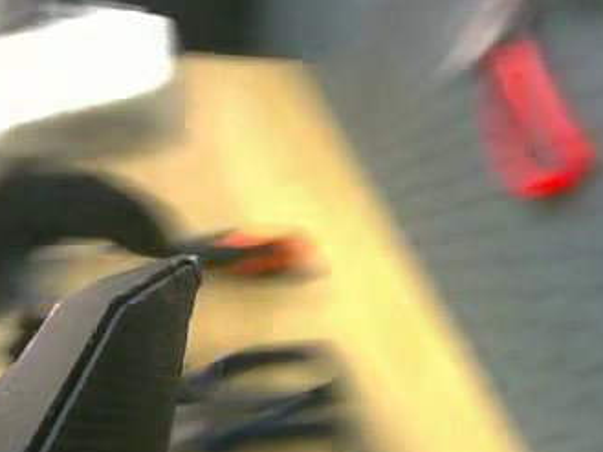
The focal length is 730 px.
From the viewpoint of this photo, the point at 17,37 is 22.5 cm away.
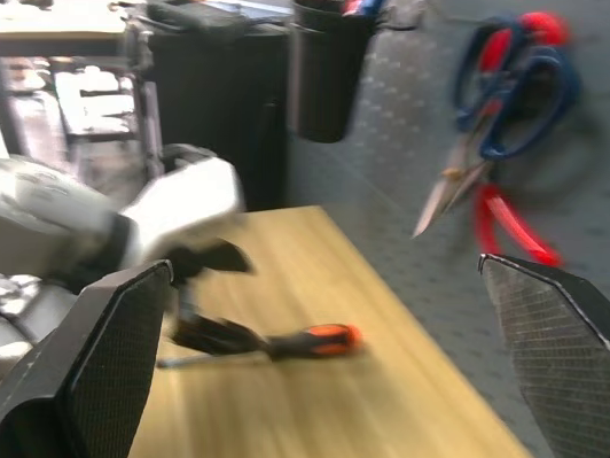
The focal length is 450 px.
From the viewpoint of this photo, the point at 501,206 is 32.0 cm away.
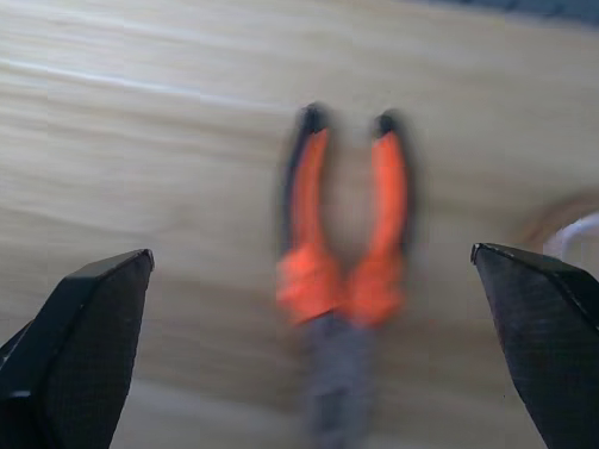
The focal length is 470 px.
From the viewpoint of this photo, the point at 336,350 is 17.2 cm away.
